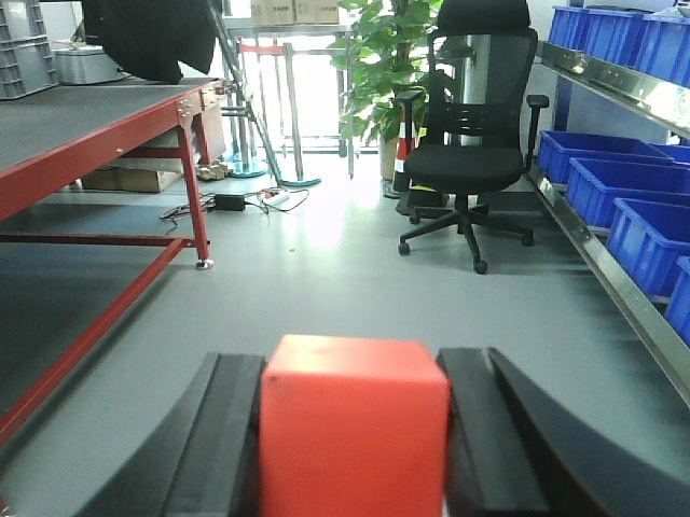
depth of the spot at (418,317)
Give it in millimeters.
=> Approximately 1961 millimeters.
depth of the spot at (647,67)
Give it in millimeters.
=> Approximately 1431 millimeters.
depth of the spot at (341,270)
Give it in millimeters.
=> Approximately 2310 millimeters.
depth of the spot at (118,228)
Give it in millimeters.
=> Approximately 2854 millimeters.
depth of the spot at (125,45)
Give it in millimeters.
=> Approximately 2293 millimeters.
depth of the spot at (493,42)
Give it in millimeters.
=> Approximately 2442 millimeters.
